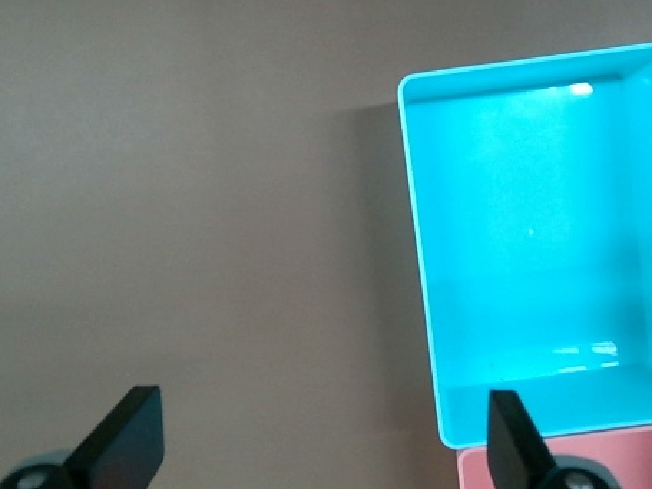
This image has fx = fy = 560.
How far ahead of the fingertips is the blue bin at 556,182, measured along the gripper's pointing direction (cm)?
Projected onto the approach axis, the distance from the fingertips to the blue bin at 556,182 comes to 39.6 cm.
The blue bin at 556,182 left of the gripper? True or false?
False.
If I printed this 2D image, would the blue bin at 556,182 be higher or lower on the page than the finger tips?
In the 2D image, the blue bin at 556,182 appears higher than the finger tips.
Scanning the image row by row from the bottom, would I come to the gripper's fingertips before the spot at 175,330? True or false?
True.
